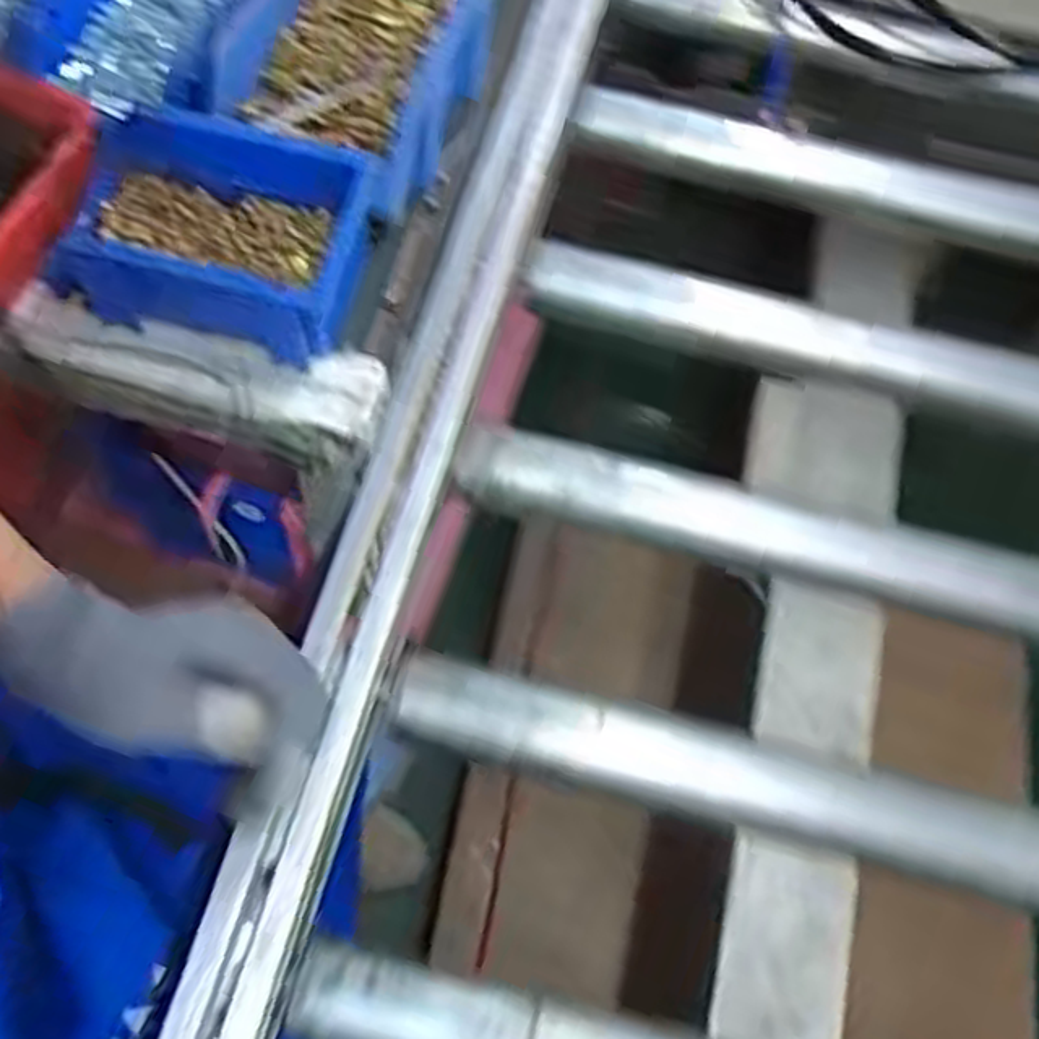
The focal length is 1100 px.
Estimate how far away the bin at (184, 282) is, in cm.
59.3
